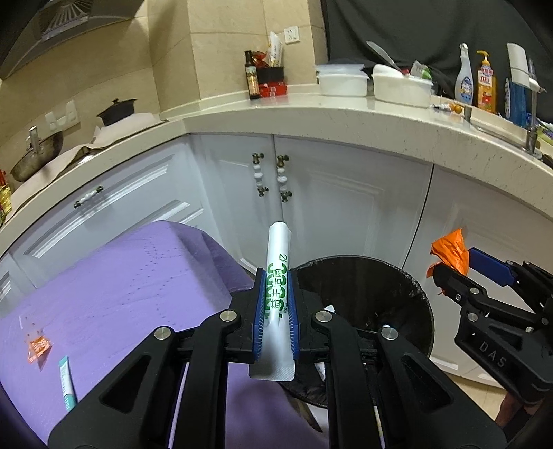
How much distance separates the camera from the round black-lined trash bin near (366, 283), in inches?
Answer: about 14.7 inches
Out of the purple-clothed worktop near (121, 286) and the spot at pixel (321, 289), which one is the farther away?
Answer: the spot at pixel (321, 289)
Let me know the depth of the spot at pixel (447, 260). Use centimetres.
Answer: about 13.1 centimetres
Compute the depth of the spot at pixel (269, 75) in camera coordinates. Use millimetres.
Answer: about 795 millimetres
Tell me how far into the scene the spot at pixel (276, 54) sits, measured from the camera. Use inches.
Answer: about 30.5 inches
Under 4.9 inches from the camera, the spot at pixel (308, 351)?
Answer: yep
